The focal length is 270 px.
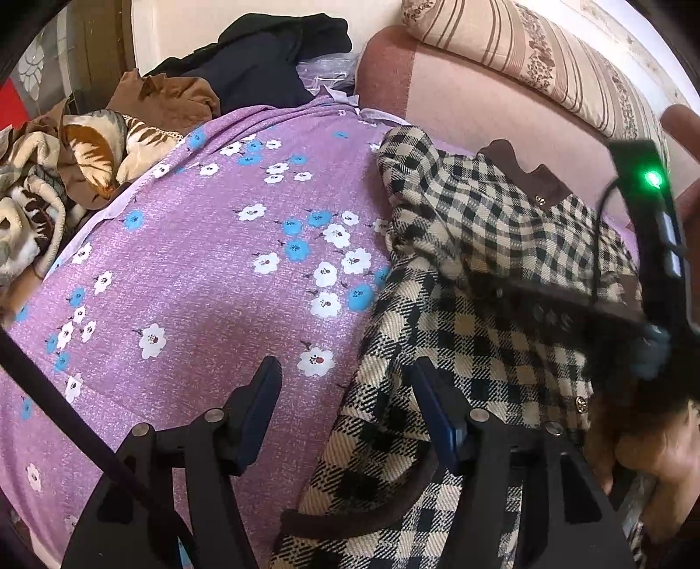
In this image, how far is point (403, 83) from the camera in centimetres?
36.9

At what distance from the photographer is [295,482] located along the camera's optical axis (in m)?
0.114

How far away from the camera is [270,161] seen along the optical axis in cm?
27.6

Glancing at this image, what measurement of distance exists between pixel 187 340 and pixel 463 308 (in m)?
0.183

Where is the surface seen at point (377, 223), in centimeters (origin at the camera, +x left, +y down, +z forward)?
(-2.6, -5.9, 23.2)

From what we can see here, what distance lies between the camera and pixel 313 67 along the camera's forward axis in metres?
0.431

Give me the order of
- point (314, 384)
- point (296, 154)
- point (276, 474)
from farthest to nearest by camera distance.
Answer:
point (296, 154) → point (314, 384) → point (276, 474)

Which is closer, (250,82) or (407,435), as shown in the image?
(407,435)

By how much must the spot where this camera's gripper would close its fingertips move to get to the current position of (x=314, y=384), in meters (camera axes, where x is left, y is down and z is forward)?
(0.019, 0.019, 0.016)

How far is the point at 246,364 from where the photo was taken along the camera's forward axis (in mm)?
148

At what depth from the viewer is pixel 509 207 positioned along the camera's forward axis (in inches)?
10.06

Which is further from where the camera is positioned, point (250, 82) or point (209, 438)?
point (250, 82)

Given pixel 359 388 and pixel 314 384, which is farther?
pixel 314 384

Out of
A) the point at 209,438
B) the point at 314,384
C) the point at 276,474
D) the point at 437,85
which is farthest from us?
the point at 437,85

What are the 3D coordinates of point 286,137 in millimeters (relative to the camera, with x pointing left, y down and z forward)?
(81, -203, 310)

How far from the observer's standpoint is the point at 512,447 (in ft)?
0.202

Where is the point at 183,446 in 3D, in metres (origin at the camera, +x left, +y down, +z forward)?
(0.051, 0.049, 0.062)

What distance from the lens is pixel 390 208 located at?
0.246m

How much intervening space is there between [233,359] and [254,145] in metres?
0.264

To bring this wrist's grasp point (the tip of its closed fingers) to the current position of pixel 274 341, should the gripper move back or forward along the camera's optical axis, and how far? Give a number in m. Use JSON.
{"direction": "forward", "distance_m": 0.028}

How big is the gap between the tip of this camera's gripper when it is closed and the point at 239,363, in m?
0.067

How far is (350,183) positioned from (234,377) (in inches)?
8.49

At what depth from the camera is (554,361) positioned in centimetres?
15.2

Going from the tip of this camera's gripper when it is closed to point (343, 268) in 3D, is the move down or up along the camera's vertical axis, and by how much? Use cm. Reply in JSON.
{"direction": "up", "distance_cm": 5.0}

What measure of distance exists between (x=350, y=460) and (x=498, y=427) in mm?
64

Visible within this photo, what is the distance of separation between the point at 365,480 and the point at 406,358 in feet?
0.228

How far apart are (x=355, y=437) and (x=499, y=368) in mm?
102
